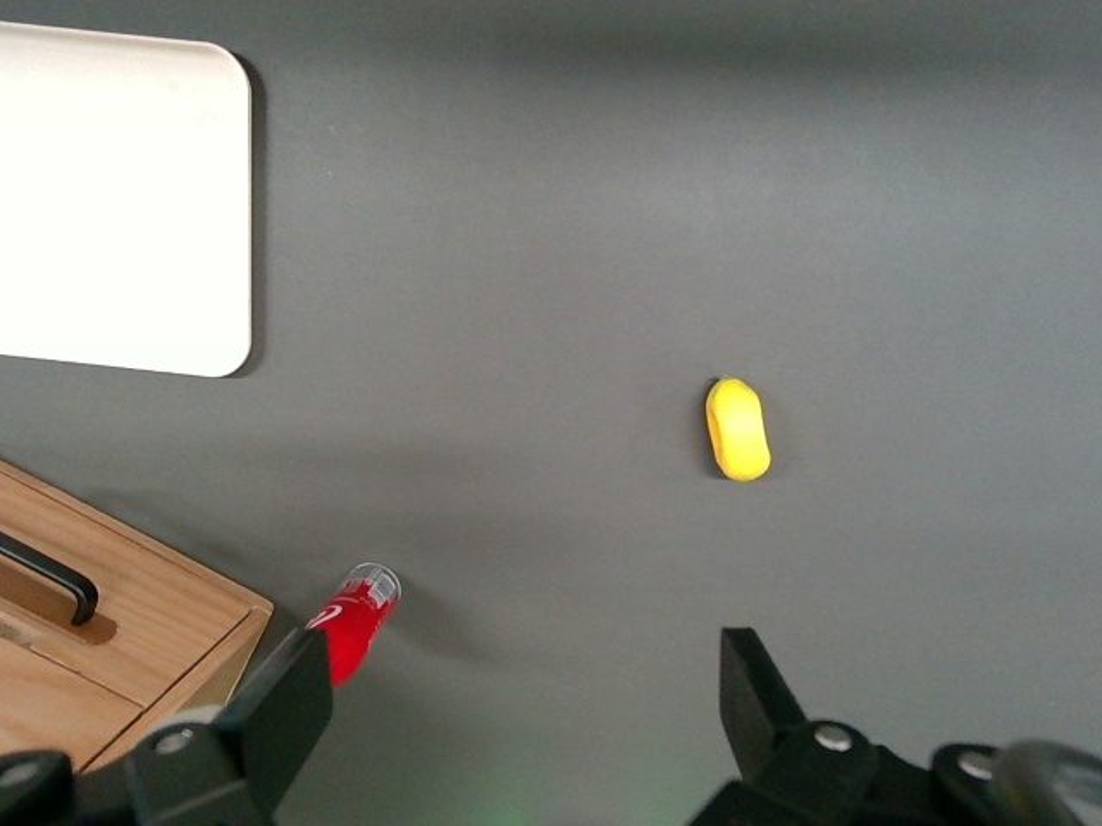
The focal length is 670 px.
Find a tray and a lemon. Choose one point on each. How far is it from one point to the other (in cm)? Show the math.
Tray: pixel (121, 203), depth ≈ 54.8 cm
Lemon: pixel (737, 429), depth ≈ 51.9 cm
Offset in the image plane ≈ 53.8 cm
Depth offset = 54.8 - 51.9 = 2.9 cm
Total distance = √(offset in the image plane² + depth offset²) = √(53.8² + 2.9²) = 53.9 cm
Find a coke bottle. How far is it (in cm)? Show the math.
Pixel: (353, 620)
Edges: (329, 600), (375, 639)
Span in pixels = √((375 - 329)² + (639 - 600)²) = 60 px
True span ≈ 4.9 cm
Distance from the camera = focal length × true span / span in pixels = 670 × 4.9 / 60 = 54.7 cm
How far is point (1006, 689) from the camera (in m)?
0.621
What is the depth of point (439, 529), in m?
0.605
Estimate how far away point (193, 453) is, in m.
0.599
